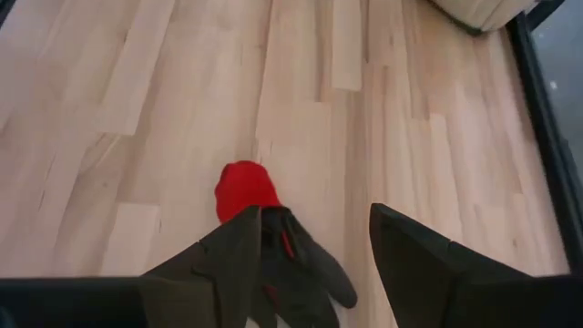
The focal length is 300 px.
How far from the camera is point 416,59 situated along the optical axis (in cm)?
43.3

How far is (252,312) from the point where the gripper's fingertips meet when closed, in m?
0.189

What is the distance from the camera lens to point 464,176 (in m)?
0.373

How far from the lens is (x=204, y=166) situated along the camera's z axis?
0.335m

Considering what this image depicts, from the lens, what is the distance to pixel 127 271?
0.288 metres

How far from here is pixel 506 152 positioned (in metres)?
0.394

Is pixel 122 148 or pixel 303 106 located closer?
pixel 122 148

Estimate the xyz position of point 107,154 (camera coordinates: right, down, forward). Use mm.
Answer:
(-203, -13, 327)

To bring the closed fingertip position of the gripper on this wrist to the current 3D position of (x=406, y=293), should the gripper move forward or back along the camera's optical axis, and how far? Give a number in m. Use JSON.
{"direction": "back", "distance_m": 0.029}

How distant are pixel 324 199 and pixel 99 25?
1.214ft

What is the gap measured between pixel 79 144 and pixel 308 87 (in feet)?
0.918

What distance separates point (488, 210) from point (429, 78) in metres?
0.196

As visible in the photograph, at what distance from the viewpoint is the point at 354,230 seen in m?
0.331

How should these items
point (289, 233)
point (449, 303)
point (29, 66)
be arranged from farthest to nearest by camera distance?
point (29, 66) > point (289, 233) > point (449, 303)

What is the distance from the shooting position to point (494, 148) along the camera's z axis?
0.394m

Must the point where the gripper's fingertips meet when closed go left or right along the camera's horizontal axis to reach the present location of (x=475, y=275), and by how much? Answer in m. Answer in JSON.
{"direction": "right", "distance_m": 0.027}

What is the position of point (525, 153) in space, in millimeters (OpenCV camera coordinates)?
(323, -17, 398)

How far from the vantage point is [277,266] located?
24.2cm

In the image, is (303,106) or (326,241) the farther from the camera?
(303,106)

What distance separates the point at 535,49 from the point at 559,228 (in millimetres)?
274

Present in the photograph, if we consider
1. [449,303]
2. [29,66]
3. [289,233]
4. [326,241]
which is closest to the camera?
[449,303]

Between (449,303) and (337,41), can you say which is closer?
(449,303)

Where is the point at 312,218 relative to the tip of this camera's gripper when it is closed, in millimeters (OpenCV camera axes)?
(17, 40, 221)

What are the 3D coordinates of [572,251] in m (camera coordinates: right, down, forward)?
(0.340, 0.103, 0.350)

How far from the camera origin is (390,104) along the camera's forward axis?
0.398 metres

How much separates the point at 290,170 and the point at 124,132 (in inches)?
7.74

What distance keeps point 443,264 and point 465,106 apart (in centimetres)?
42.5
